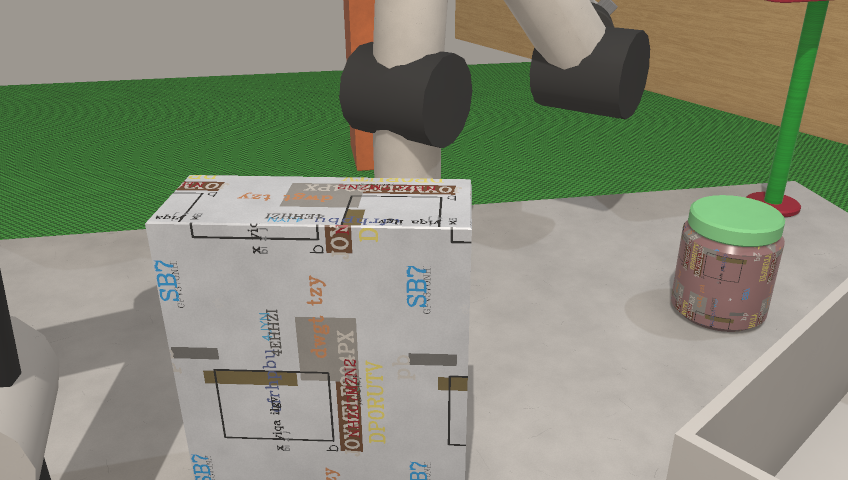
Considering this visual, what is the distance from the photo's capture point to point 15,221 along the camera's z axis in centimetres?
269.7

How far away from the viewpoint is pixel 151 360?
22.69 inches

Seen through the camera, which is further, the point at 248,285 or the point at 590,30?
the point at 590,30

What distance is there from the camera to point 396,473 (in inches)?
16.25

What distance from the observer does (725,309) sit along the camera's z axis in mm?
594

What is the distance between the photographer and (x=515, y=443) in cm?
49.1

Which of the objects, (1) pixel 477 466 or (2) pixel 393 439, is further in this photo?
(1) pixel 477 466

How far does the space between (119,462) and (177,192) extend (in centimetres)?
20.6

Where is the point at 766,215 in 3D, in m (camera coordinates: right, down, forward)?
(0.275, -0.020, 0.589)

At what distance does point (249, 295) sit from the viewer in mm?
365

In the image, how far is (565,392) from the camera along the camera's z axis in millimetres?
539

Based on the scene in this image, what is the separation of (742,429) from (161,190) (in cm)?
287.3

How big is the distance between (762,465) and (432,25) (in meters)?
0.41

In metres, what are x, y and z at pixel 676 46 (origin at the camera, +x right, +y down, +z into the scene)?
(1.393, -1.068, 4.043)

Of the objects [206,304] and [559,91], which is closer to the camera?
[206,304]

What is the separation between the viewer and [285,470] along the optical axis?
0.42m

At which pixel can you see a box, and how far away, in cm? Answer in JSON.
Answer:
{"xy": [318, 324], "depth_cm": 37.1}

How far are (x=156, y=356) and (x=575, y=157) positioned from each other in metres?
2.88
